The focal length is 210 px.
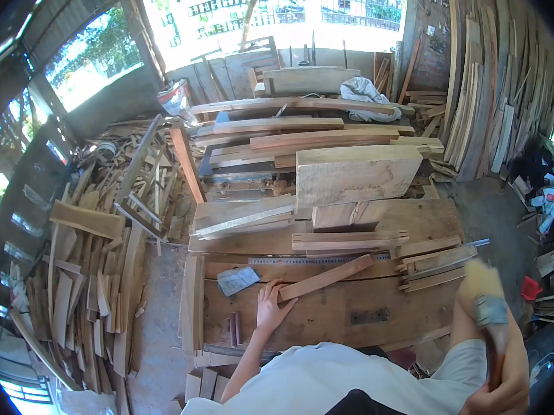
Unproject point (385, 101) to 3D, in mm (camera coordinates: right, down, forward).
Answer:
(611, -594, 973)

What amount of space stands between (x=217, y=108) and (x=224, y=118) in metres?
0.08

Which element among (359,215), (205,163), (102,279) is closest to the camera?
(359,215)

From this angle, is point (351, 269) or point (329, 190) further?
point (351, 269)

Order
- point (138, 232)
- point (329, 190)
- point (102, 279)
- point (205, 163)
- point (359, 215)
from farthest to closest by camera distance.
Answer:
point (138, 232) → point (102, 279) → point (205, 163) → point (359, 215) → point (329, 190)

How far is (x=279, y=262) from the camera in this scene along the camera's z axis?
63.8 cm

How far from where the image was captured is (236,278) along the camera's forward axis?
0.58 metres

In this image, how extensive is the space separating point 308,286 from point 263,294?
0.13 meters

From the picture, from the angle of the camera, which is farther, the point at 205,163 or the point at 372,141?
the point at 205,163

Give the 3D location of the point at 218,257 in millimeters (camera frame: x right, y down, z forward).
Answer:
(-193, 167, 672)

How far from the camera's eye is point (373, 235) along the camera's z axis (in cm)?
54.7

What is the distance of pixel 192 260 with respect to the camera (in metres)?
0.58

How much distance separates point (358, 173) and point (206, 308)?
1.804 feet

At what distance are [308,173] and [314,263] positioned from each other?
33.5 centimetres

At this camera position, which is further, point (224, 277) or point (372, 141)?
point (372, 141)

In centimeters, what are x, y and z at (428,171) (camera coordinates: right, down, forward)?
(74.6, -17.6, 84.2)

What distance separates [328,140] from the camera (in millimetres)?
855

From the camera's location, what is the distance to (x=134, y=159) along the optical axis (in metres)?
1.11

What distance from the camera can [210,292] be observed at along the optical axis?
60.0 cm

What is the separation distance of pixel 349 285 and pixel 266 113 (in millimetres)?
900

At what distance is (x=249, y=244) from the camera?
671mm

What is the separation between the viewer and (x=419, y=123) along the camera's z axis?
197.9 centimetres

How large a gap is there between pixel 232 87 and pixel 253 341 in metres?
2.49
